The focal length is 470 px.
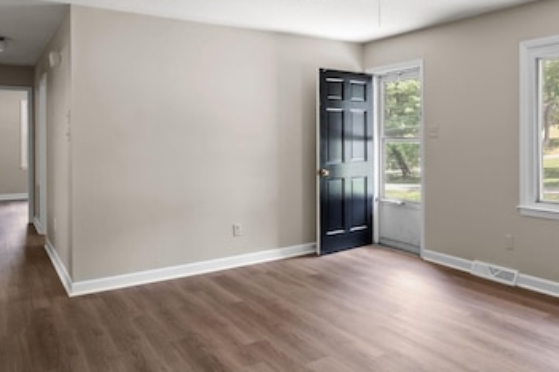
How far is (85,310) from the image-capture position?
3.86m

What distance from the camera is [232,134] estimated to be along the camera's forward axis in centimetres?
489

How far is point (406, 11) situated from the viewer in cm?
410

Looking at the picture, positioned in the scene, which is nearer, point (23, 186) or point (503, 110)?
point (503, 110)

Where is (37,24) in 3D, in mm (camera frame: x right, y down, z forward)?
(-2382, -1620, 4842)

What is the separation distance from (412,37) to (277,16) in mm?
1592

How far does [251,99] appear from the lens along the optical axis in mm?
4965

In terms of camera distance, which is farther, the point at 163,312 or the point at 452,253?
the point at 452,253

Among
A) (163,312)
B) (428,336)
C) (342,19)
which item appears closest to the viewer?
(428,336)

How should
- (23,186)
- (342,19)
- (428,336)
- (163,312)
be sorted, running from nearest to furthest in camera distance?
(428,336) < (163,312) < (342,19) < (23,186)

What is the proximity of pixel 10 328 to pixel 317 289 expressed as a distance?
2300 millimetres

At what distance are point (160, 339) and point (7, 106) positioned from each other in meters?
8.99

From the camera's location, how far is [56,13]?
4.38m

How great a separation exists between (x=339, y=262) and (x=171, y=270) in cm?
170

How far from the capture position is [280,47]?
5.10 metres

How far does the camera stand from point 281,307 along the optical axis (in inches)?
147

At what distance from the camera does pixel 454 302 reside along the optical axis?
12.0ft

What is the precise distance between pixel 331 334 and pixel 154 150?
7.90ft

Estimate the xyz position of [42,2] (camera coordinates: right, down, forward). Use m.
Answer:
(-1.95, -1.54, 4.04)

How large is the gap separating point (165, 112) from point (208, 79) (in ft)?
1.84

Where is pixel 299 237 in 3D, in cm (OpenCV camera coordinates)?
(25, 58, 538)

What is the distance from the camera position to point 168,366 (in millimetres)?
2881

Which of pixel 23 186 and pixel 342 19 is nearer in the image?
pixel 342 19
